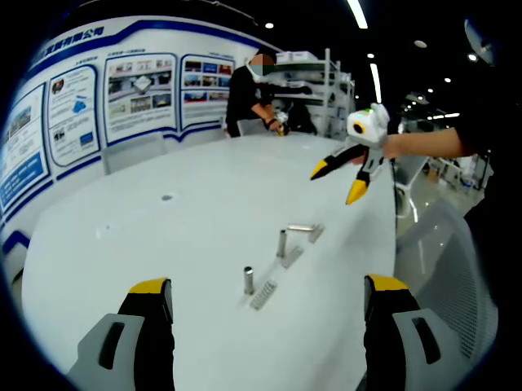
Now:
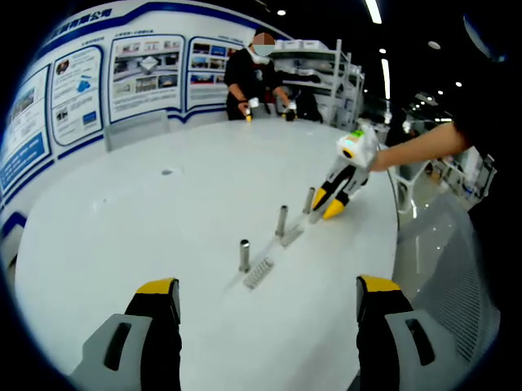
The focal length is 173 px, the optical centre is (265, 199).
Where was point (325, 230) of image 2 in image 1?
[325, 248]
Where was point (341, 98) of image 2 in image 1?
[333, 107]
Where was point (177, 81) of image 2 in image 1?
[171, 100]
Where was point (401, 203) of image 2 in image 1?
[400, 208]
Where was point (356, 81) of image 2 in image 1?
[346, 89]
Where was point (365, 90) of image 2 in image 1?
[357, 97]
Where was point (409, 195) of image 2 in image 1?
[407, 200]
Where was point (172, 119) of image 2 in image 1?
[168, 138]
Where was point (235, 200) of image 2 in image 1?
[236, 224]
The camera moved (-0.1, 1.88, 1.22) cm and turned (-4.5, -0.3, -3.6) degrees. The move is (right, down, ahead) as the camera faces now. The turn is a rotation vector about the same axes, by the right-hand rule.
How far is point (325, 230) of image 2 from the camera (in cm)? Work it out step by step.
In image 1: (325, 248)
Lens distortion: small
With the camera's turn undone = (325, 248) rotated by (4.5, 0.3, 3.6) degrees = (322, 237)
Disparity in y = 237 - 230 = 7 px, too small to triangulate
Estimated depth ~ 31.2 cm
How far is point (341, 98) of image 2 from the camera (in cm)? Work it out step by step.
In image 1: (333, 107)
Lens distortion: too large to triangulate
Estimated depth ~ 247.7 cm
